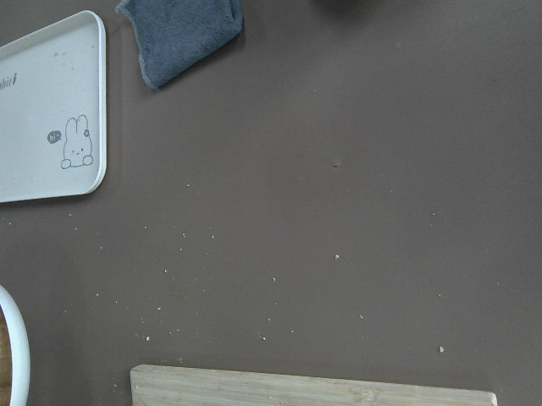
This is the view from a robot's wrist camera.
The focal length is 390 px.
Q1. Distance from the spot at pixel (402, 380) to the spot at pixel (345, 228), in cm?
A1. The distance is about 12.1 cm.

Q2. the depth at the spot at pixel (412, 365), in cm?
A2. Estimated at 29.0 cm.

Q3. Camera distance of the spot at pixel (344, 322), in cm?
A3. About 31.5 cm.

Q4. Depth reading at the spot at pixel (345, 228), in cm?
A4. Around 31.9 cm.

Q5. Estimate how far from the lens the spot at pixel (183, 246) is. Measure in cm.
A5. Approximately 39.8 cm.

Q6. From where this photo was taken, how far away is the spot at pixel (320, 328), in cm?
A6. About 32.5 cm from the camera.

